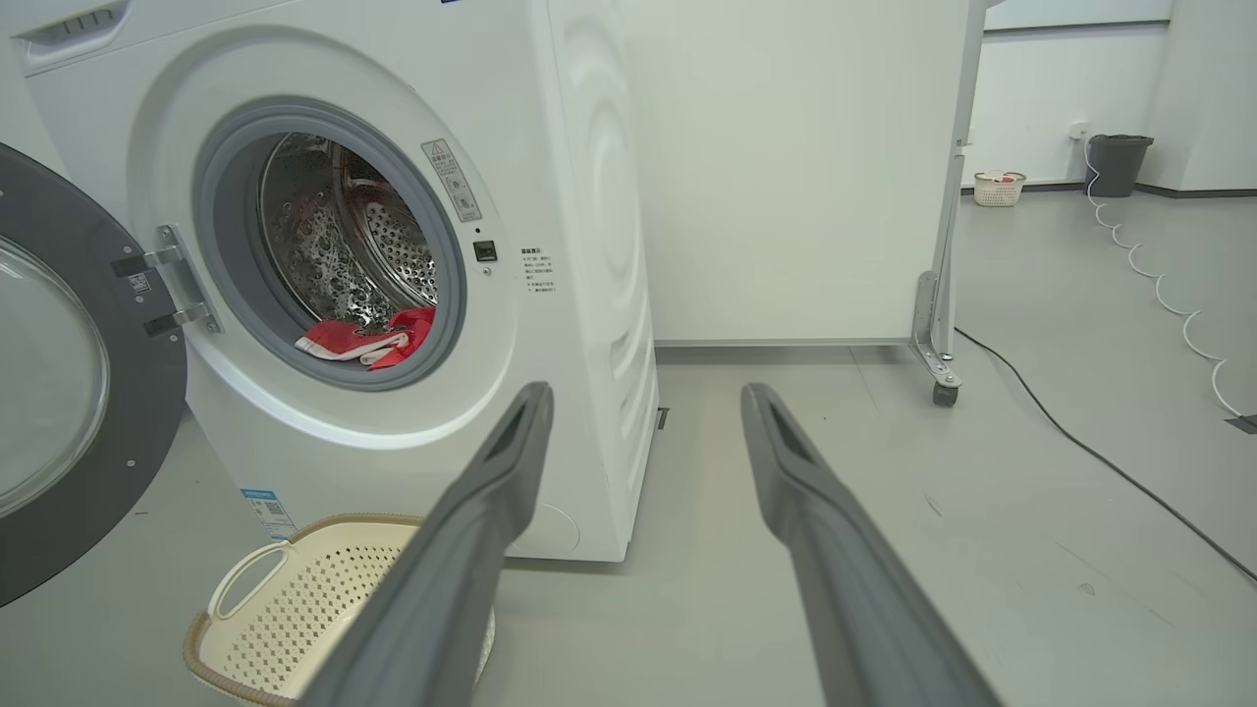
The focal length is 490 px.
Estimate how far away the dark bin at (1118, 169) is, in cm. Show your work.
Physical size ~ 28.0 cm
Endpoints: (1116, 196), (1121, 135)
Apparent size = sqrt((1121 - 1116)**2 + (196 - 135)**2) = 61 px
Depth = focal length * physical size / apparent size = 490 * 28.0 / 61 = 224.9 cm
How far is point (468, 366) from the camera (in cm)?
57.8
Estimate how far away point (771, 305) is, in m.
1.121
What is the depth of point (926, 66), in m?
0.830
